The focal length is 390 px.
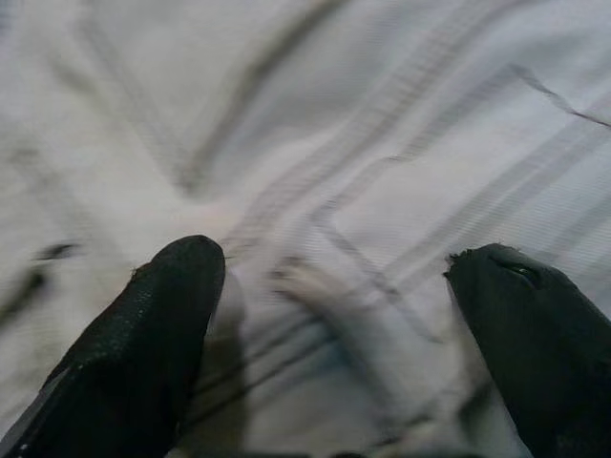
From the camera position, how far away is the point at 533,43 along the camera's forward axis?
10.2 centimetres

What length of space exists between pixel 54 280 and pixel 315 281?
0.241 ft

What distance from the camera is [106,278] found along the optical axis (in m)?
0.108

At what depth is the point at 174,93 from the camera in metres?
0.113

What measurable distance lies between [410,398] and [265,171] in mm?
70

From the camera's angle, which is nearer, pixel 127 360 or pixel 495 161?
pixel 127 360

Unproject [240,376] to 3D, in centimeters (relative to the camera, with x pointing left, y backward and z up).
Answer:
(1.7, -10.1, -3.7)

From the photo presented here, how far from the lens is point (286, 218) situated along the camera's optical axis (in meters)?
0.106

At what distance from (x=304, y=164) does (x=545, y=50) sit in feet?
0.231

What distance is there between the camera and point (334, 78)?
0.107m

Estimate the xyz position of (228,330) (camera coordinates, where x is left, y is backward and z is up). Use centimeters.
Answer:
(2.1, -10.5, -2.7)

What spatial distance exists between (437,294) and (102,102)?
0.368 feet

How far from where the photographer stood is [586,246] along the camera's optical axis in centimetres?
9.7

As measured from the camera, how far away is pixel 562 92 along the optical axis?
4.06 inches

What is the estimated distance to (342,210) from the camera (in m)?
0.106

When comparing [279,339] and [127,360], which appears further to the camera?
[279,339]

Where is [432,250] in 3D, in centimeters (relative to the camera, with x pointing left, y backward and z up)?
(-3.4, -10.3, -0.5)

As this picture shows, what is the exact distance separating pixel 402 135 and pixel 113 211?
85 mm

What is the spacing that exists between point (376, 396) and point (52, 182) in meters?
0.110

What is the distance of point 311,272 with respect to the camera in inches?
3.88
